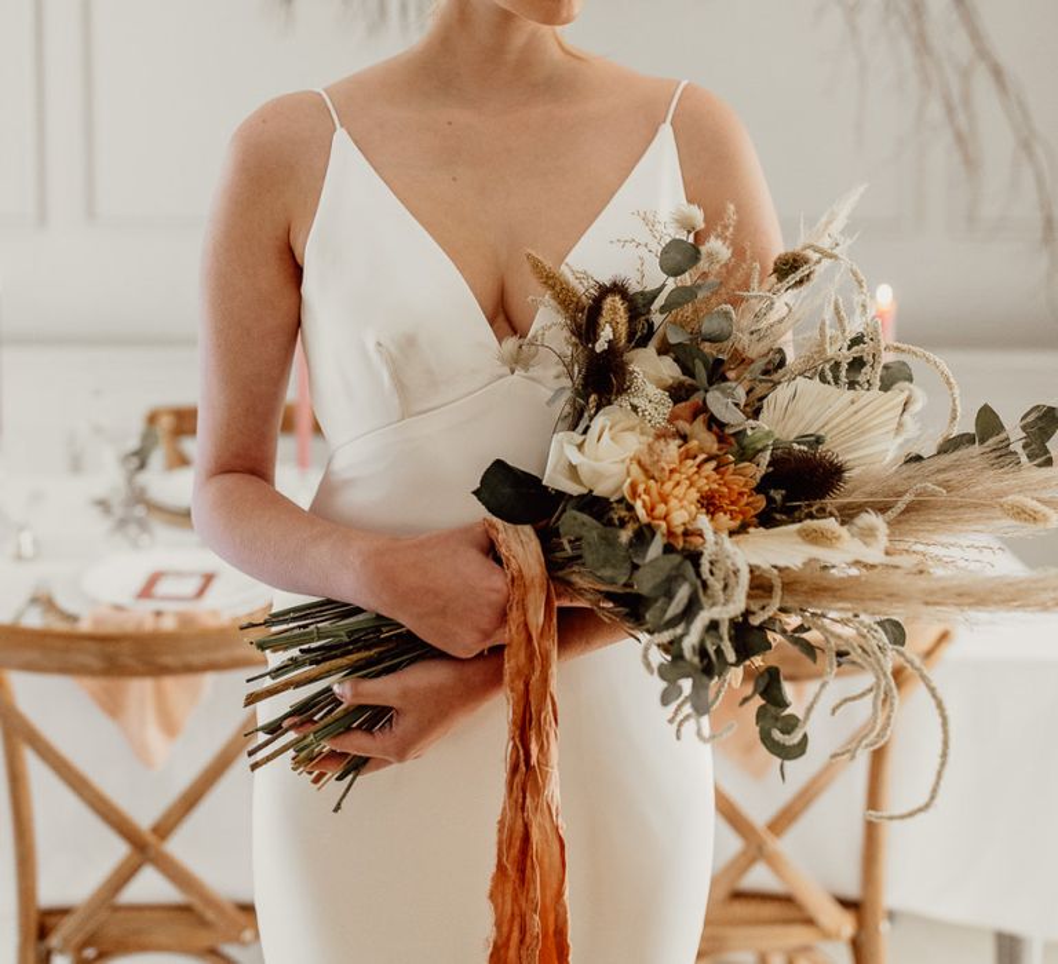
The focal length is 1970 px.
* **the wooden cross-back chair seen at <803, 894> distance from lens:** 7.7 feet
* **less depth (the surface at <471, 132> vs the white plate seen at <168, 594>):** the surface at <471, 132>
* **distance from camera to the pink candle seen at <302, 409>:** 9.3 feet
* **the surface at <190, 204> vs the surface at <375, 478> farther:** the surface at <190, 204>
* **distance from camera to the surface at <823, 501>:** 5.2 feet
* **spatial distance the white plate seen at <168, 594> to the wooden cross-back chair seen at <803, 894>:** 2.9 feet
